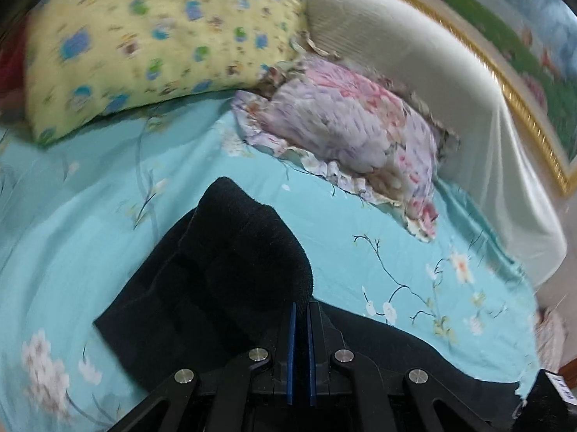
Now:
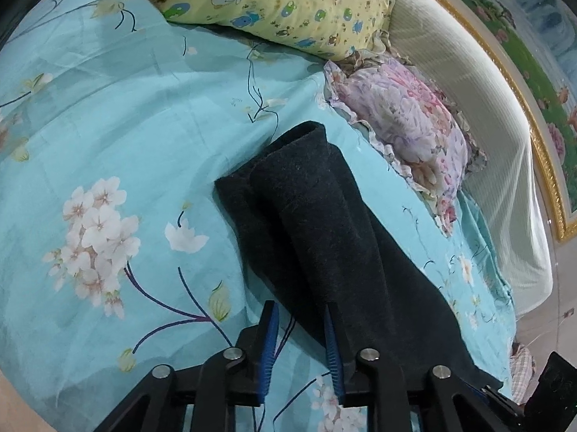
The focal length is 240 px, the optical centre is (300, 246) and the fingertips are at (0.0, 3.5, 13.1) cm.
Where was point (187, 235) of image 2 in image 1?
[91, 370]
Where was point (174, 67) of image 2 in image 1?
[56, 201]
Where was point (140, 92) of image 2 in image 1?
[35, 247]
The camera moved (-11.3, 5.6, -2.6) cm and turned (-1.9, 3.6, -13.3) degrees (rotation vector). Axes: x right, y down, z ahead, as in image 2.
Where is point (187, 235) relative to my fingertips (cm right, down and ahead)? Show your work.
Match in image 1: (91, 370)
Lens distortion: too large to triangulate
Depth by eye ~ 12.7 cm
Right of the camera ~ -6.5 cm
Down from the camera ~ -0.6 cm
Offset = (right, down, depth) - fingertips = (-6.5, -0.6, 12.7) - (0.0, 3.5, 13.1) = (-6.5, -4.1, -0.4) cm
If I closed now, would that point be between the fingertips? no
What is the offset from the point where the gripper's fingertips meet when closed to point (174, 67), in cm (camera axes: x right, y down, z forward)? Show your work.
Match in image 1: (56, 201)
Lens distortion: too large to triangulate
Depth by eye ~ 14.4 cm
Right of the camera ~ -11.1 cm
Down from the camera ~ -15.8 cm
Offset = (right, down, depth) - fingertips = (-11.1, -15.8, 14.4) - (0.0, 3.5, 13.1) = (-11.1, -19.3, 1.3) cm
If I closed now, would that point be between the fingertips? no
